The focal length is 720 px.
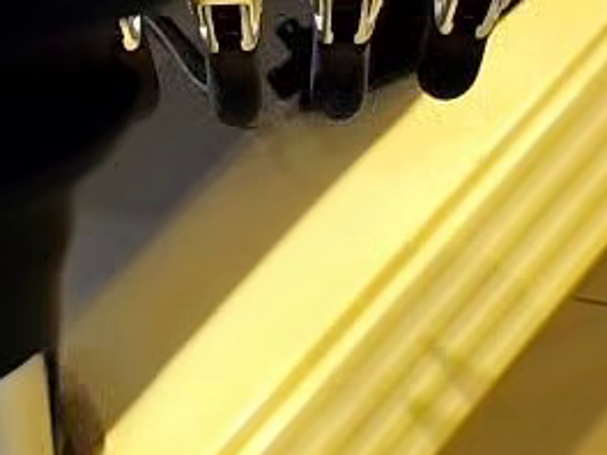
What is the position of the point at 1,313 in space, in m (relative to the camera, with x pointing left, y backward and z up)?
(0.026, -0.061, -0.007)

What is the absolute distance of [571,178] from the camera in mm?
230

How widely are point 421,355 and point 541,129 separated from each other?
80 millimetres

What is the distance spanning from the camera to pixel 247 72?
165mm

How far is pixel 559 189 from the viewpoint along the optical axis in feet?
0.752

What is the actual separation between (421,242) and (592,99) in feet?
0.235

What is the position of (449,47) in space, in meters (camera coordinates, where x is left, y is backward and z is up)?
(-0.030, -0.152, 0.038)

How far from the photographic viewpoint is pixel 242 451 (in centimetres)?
20.8

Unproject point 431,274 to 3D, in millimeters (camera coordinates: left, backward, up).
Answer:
(-38, -217, -14)

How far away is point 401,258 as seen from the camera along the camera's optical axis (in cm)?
22.3

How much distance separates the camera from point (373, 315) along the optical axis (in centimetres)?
21.4

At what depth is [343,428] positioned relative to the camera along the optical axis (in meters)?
0.210

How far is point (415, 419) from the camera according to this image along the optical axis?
0.713 ft

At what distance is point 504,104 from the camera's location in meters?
0.251
